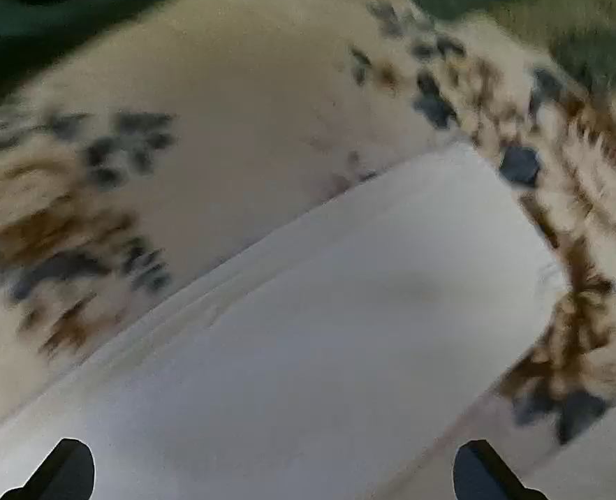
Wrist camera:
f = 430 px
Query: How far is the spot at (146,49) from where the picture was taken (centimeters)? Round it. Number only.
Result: 35
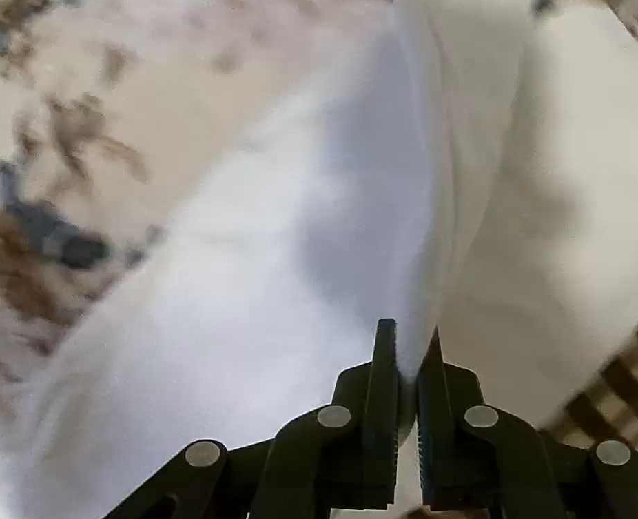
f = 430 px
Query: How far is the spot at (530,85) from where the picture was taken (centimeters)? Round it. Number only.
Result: 17
